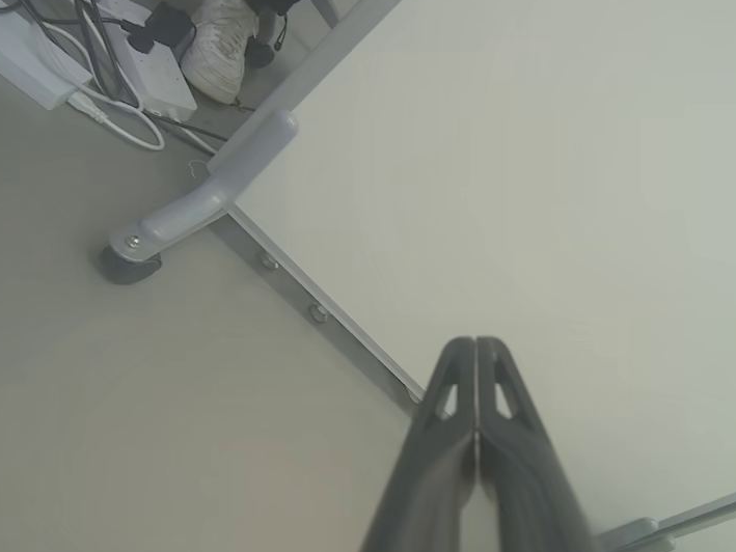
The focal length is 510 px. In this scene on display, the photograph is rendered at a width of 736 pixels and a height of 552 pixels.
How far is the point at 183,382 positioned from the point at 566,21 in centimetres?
63.9

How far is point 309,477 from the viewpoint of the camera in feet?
2.376

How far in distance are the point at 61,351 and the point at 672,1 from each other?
2.544ft

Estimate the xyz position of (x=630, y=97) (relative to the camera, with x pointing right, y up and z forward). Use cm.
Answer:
(31.6, 22.2, 57.9)

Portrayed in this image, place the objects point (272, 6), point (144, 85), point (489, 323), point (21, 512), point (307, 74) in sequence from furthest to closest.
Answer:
point (272, 6)
point (144, 85)
point (489, 323)
point (307, 74)
point (21, 512)

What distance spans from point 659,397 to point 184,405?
705 millimetres

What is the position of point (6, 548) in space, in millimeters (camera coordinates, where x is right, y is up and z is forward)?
(-309, -236, 480)

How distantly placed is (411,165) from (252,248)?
0.349 metres

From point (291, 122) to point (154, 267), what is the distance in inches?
10.14

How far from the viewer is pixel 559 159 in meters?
0.639

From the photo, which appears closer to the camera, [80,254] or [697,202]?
[697,202]

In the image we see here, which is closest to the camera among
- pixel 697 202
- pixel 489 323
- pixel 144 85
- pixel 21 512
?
pixel 21 512

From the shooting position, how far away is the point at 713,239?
61.5cm

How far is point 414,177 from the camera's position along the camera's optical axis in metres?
0.714

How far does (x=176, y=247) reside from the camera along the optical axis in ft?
2.684

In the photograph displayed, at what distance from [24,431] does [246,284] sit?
37.5cm

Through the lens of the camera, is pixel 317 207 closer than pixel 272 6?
Yes

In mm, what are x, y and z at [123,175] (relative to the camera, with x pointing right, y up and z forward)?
(-345, 142, 829)

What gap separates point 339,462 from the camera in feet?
2.547

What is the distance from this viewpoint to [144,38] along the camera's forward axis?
998 millimetres

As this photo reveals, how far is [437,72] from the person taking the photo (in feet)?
2.111

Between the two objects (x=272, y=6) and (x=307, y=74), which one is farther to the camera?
(x=272, y=6)

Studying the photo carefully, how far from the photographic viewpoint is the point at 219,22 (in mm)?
1105
